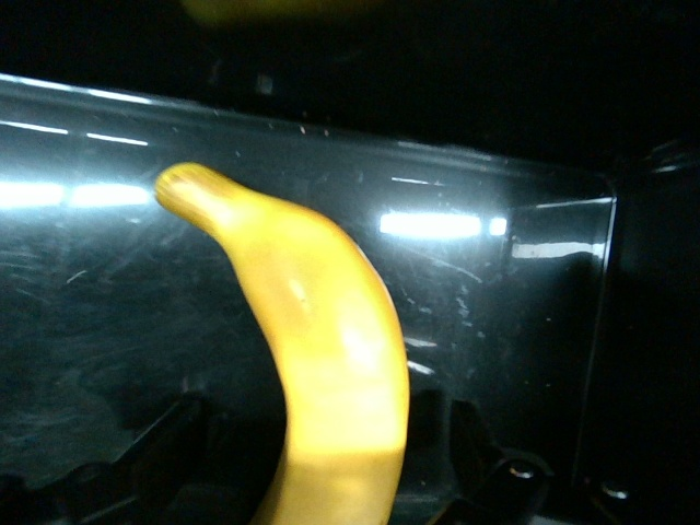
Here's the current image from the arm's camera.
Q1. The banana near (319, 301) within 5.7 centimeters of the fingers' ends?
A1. nope

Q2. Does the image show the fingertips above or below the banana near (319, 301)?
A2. below

